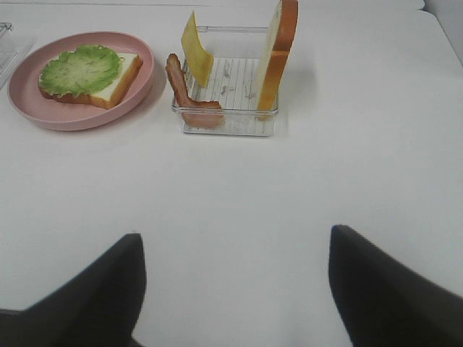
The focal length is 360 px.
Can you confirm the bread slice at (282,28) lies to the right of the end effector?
Yes

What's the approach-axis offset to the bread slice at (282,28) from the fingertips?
The gripper's remaining advance to be level with the bread slice at (282,28) is 12.8 inches.

